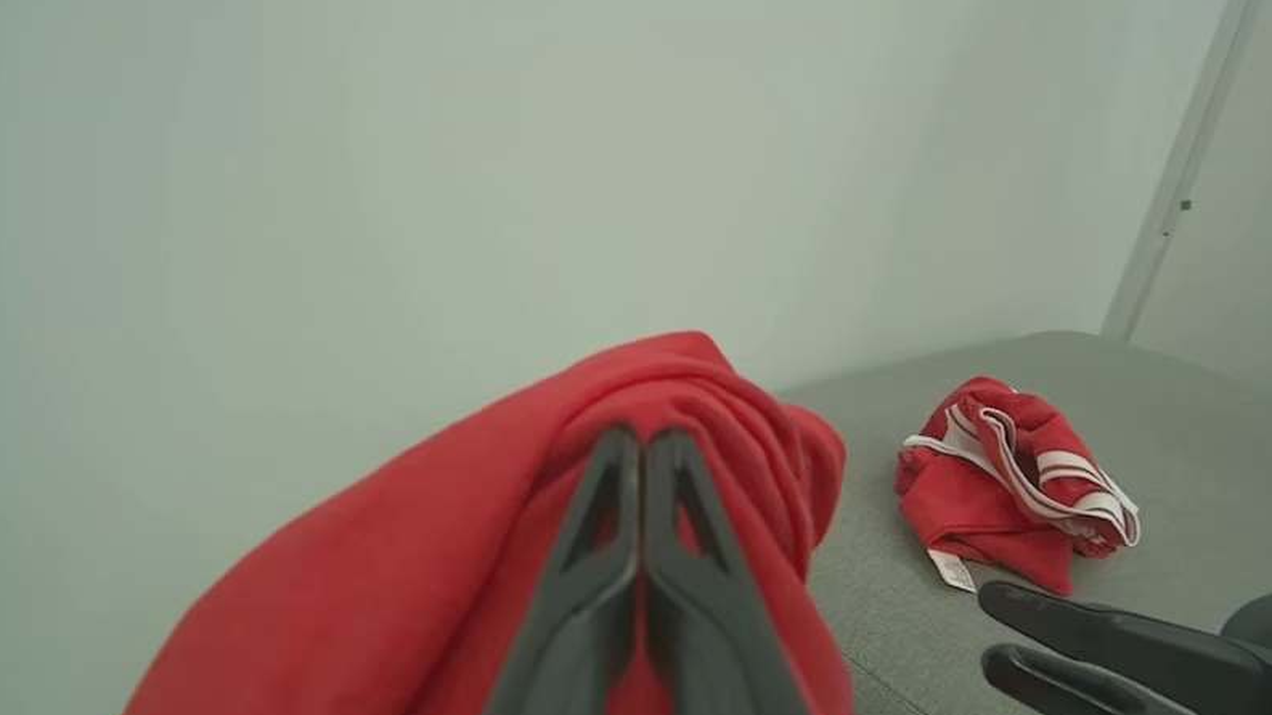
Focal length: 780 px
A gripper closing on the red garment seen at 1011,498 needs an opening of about 11 centimeters.
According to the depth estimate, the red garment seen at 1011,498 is 53 centimeters from the camera.
